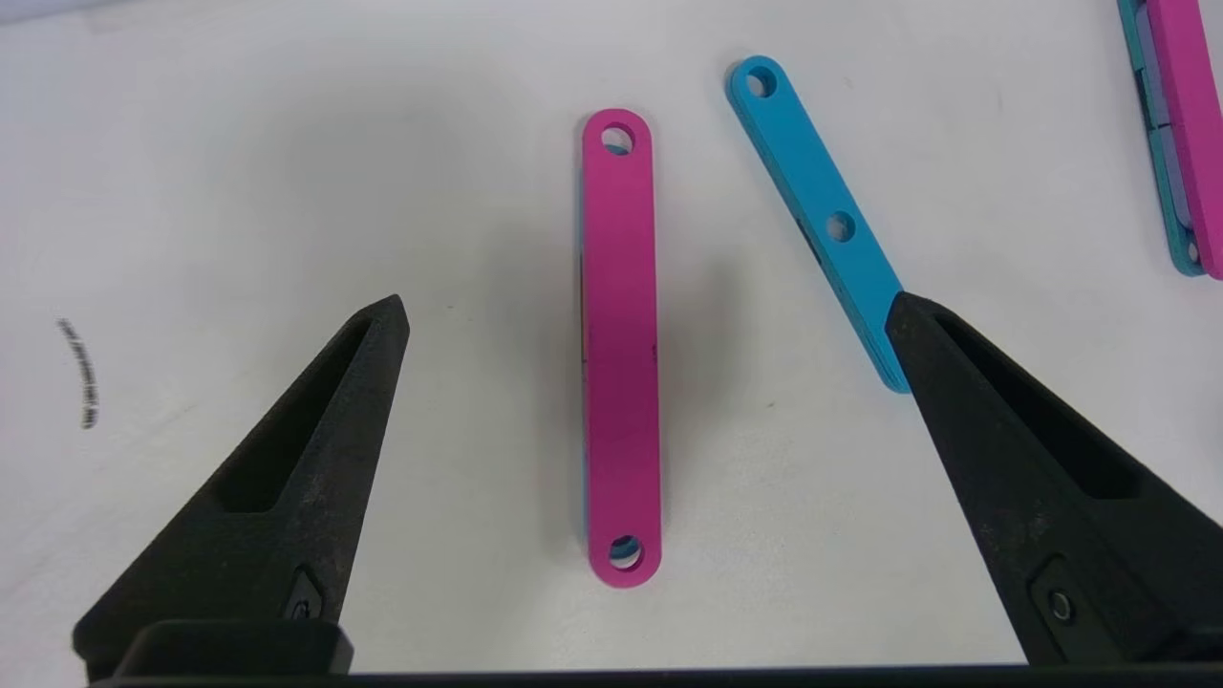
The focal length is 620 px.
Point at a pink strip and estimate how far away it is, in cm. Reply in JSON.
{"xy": [620, 345], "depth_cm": 17.1}
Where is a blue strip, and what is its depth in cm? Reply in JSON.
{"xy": [812, 191], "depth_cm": 19.0}
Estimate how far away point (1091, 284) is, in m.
0.218
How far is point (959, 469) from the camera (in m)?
0.098
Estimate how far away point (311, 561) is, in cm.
7.8
